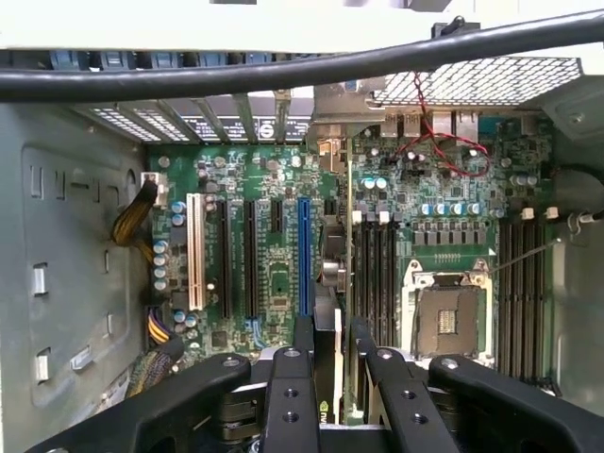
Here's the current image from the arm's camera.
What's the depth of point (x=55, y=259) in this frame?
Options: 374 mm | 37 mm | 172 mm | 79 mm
172 mm
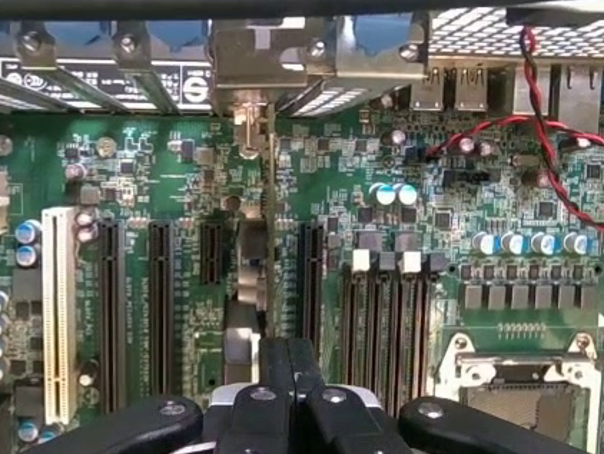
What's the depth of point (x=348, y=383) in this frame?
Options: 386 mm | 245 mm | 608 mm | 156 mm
245 mm
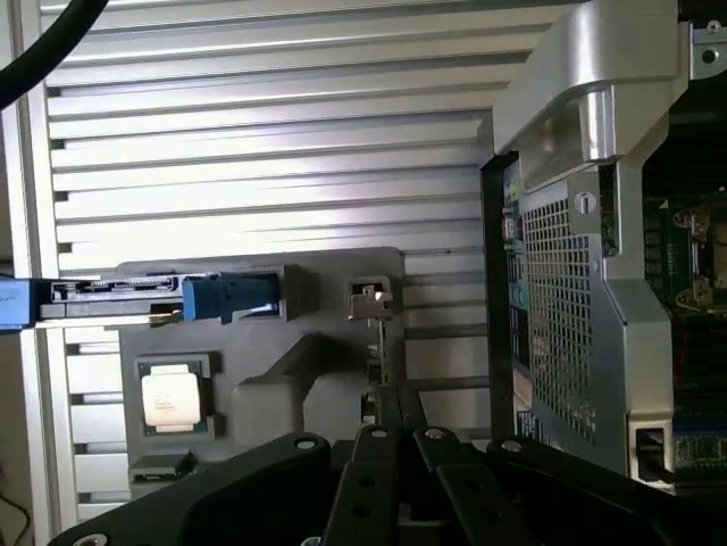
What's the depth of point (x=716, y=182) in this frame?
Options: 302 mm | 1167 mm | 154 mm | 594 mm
302 mm
